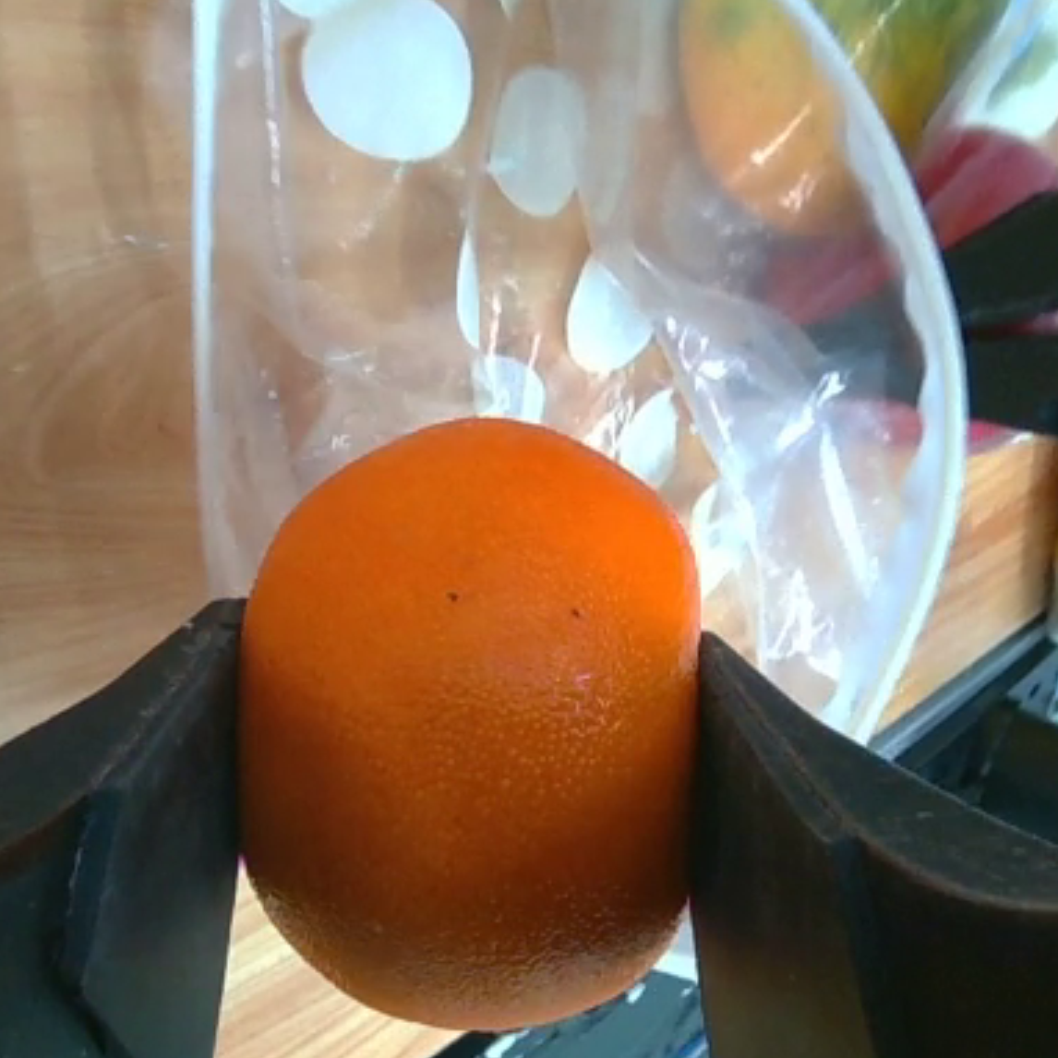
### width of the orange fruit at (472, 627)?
5.2 centimeters

